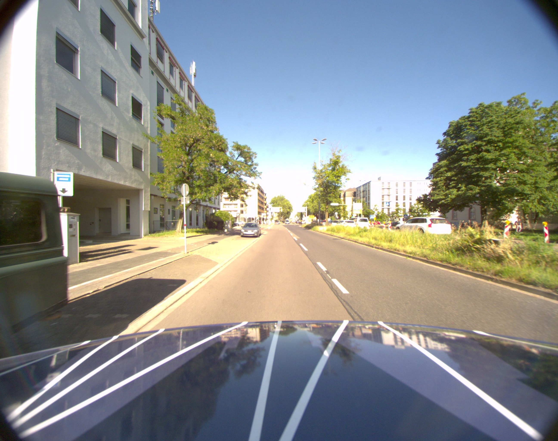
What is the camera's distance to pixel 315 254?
944cm

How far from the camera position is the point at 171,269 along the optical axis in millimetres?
6837

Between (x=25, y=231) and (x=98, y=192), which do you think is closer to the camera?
(x=25, y=231)

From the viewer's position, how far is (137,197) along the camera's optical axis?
1571cm

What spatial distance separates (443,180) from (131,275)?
1400 inches

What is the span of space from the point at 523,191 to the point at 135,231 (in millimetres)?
40070

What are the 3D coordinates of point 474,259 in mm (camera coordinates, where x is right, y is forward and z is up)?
(5497, 5548, -1044)

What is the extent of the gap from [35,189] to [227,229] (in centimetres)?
1884

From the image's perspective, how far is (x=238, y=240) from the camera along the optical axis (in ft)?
54.0

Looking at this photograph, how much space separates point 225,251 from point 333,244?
7.06 m

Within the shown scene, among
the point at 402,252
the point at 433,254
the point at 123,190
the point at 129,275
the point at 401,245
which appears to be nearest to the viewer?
the point at 129,275

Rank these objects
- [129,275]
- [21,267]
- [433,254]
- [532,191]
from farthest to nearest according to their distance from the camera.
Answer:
[532,191] > [433,254] > [129,275] > [21,267]

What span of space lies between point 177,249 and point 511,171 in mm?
42798

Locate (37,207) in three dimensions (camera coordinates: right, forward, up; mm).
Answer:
(-2381, 1927, 148)

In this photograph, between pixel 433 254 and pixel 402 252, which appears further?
pixel 402 252

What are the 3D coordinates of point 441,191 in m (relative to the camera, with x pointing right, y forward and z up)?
(23.21, 28.13, 4.50)

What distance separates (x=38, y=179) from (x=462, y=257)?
16620 millimetres

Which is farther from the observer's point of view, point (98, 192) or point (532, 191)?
point (532, 191)

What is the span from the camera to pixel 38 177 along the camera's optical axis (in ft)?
28.3

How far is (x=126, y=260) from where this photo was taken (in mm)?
8097

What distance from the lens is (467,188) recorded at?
24932 mm

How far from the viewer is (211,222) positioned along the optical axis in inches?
1032

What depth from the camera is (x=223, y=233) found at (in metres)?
24.2
